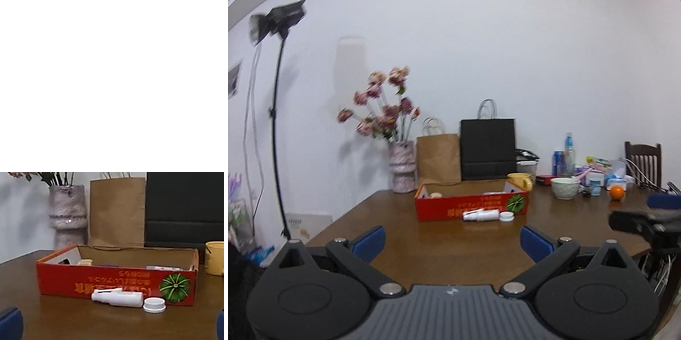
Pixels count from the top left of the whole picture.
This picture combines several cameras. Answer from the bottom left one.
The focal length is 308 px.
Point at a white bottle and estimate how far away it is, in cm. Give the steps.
Pixel: (118, 297)
Edge pixels: (91, 295), (143, 299)
Size in the image = sqrt((143 - 91)^2 + (299 - 295)^2) = 52 px
Actual size: about 10.3 cm
Distance from the camera = focal length * actual size / size in the image = 308 * 10.3 / 52 = 61.0 cm
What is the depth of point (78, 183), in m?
1.122
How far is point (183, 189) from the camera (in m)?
0.911
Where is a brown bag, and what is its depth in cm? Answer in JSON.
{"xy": [117, 211], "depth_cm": 102.3}
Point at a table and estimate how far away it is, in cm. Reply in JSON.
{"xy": [79, 337], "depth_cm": 45.1}
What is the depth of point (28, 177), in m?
1.001
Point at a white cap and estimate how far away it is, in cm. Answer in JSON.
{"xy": [154, 305], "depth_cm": 55.0}
